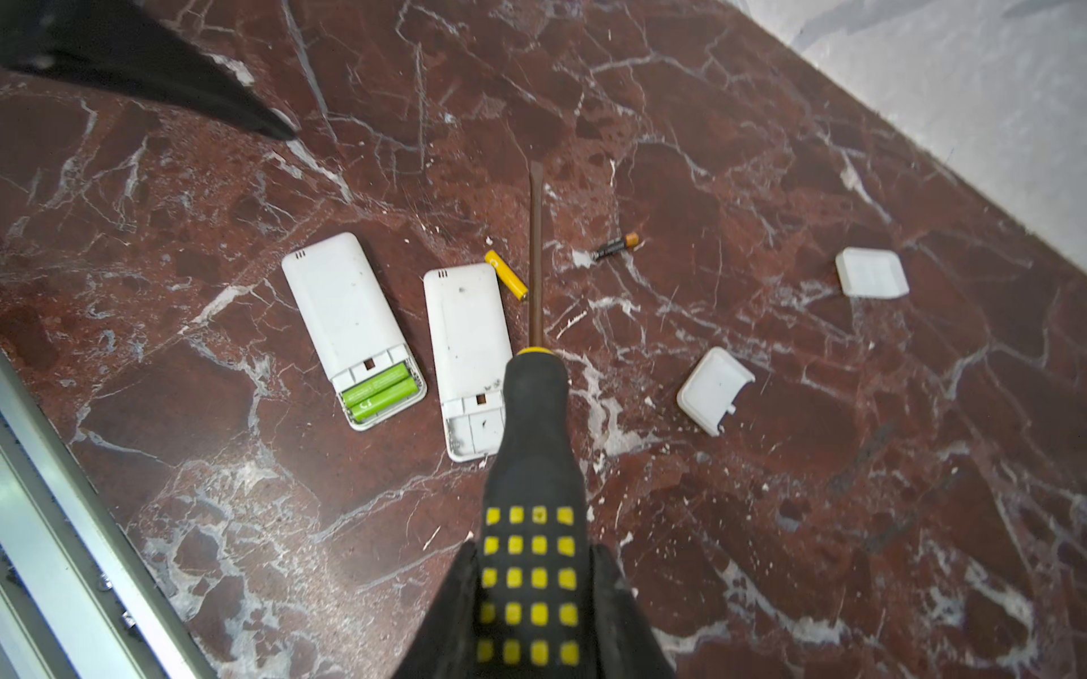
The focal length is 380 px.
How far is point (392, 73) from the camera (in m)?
0.356
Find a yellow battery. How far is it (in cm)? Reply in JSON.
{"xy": [505, 273], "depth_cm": 29.5}
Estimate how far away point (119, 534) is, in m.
0.225
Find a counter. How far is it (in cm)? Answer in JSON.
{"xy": [824, 529], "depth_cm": 27.1}
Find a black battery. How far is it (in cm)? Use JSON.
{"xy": [616, 246], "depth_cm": 31.3}
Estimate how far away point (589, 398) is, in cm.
28.1
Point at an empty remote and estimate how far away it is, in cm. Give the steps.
Location: (467, 335)
Endpoints: (460, 266), (487, 455)
Apparent size = √((487 - 460)² + (455 - 266)²) = 191 px
Real size ≈ 12.8 cm
Depth = focal length · real size / apparent size = 380 · 12.8 / 191 = 25.5 cm
